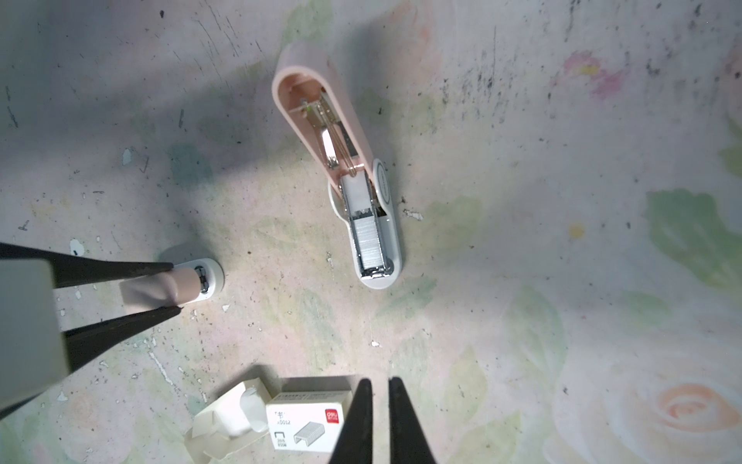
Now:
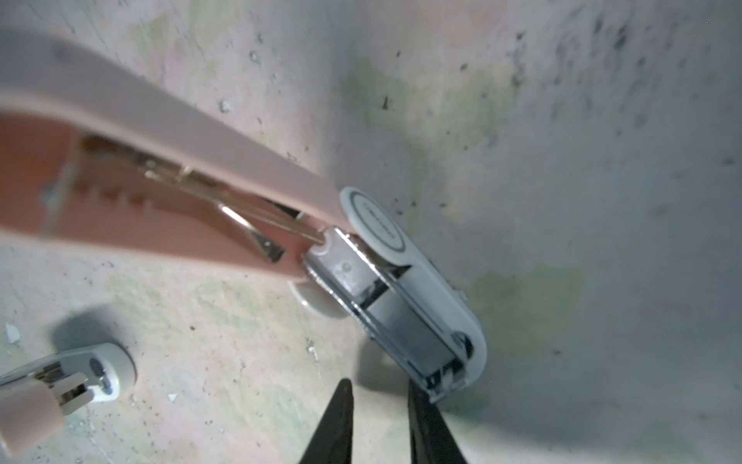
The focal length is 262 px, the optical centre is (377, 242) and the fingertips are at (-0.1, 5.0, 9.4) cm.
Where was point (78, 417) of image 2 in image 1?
[143, 336]
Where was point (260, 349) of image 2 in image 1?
[295, 263]
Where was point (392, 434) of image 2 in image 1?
[378, 314]
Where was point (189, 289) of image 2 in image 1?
[250, 225]
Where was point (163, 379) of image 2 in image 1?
[221, 294]
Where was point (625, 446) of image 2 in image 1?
[511, 302]
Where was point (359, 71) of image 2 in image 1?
[367, 94]
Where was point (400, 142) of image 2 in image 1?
[387, 131]
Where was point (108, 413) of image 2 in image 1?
[170, 328]
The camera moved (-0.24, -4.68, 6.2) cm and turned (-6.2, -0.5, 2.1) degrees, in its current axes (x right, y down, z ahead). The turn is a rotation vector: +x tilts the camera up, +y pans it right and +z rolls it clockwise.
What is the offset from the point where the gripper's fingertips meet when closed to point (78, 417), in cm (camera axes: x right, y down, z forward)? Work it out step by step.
Match in image 1: (143, 336)
Lens distortion: small
Corrected for the turn = (143, 336) rotated by (6.2, 0.5, -2.1) degrees = (158, 313)
Parallax in y = 313 - 417 = -104 px
Pixels from centre = 313 - 242 = 71 px
Depth = (focal length × move down - pixels from centre × move ahead) / parallax = (262 × (-4.68) - 71 × 6.2) / (-104) = (-1226.16 - 440.2) / (-104) = -1666.36 / (-104) = 16.0 cm
Right of the camera ≈ -18.4 cm
Down from the camera ≈ 9.9 cm
Offset = (right, down, depth) - fingertips = (-18.4, 9.9, 16.0) - (-0.1, 5.0, 9.4) = (-18.3, 4.9, 6.6) cm
Between the fingers? no
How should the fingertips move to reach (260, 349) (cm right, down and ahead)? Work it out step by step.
Match in image 1: (295, 263)
Lens distortion: small
Corrected for the turn = (295, 263) rotated by (6.2, 0.5, -2.1) degrees = (298, 238)
Parallax in y = 238 - 349 = -111 px
Pixels from centre = 238 - 242 = -4 px
Depth = (focal length × move down - pixels from centre × move ahead) / parallax = (262 × (-4.68) - (-4) × 6.2) / (-111) = (-1226.16 - (-24.8)) / (-111) = -1201.36 / (-111) = 10.8 cm
Right of the camera ≈ -4.9 cm
Down from the camera ≈ 4.2 cm
Offset = (right, down, depth) - fingertips = (-4.9, 4.2, 10.8) - (-0.1, 5.0, 9.4) = (-4.8, -0.8, 1.4) cm
Between the fingers? no
